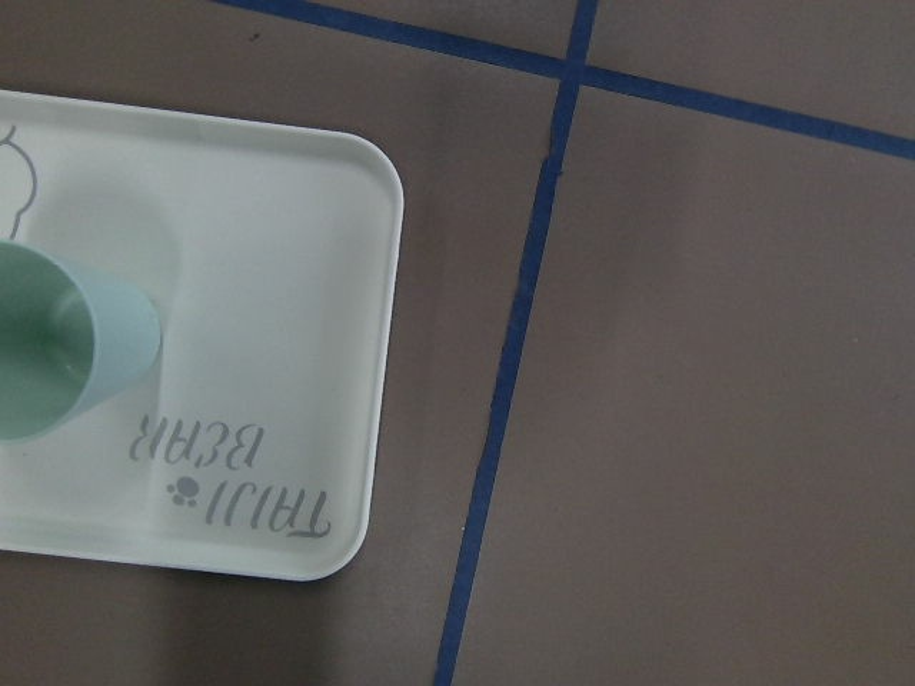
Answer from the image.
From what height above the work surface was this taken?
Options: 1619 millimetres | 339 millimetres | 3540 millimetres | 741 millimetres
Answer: 339 millimetres
